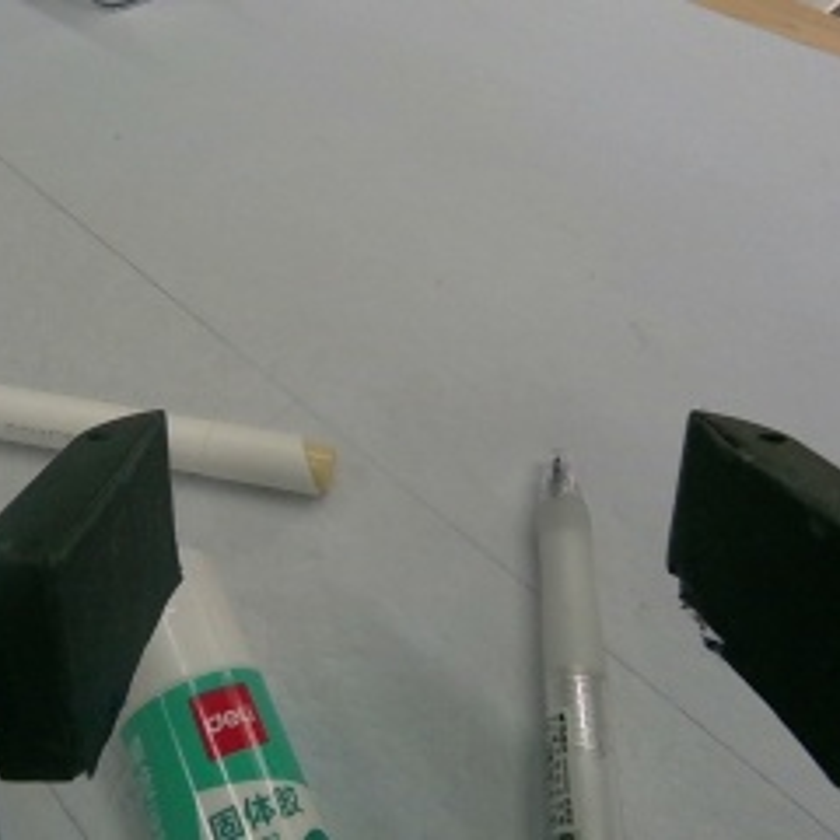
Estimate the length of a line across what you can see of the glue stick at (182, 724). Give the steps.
Physical span ≈ 2.3 cm
Opposite edges: (127, 747), (266, 690)
Span in the image = √((266 - 127)² + (747 - 690)²) = 150 px
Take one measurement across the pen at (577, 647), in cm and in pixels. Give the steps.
Physical span ≈ 1.0 cm
Opposite edges: (542, 649), (598, 647)
Span in the image = √((598 - 542)² + (649 - 647)²) = 56 px
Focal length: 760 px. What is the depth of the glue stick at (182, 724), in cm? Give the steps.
Depth = focal length · physical span / span in the image = 760 · 2.3 / 150 = 11.7 cm
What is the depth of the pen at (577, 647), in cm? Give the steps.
Depth = focal length · physical span / span in the image = 760 · 1.0 / 56 = 13.6 cm
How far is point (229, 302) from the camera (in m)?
0.213
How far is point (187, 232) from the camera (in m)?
0.232
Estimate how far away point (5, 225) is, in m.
0.232
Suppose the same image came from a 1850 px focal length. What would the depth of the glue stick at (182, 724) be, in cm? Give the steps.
Depth = focal length · physical span / span in the image = 1850 · 2.3 / 150 = 28.4 cm
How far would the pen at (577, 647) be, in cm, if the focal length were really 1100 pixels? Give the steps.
Depth = focal length · physical span / span in the image = 1100 · 1.0 / 56 = 19.6 cm
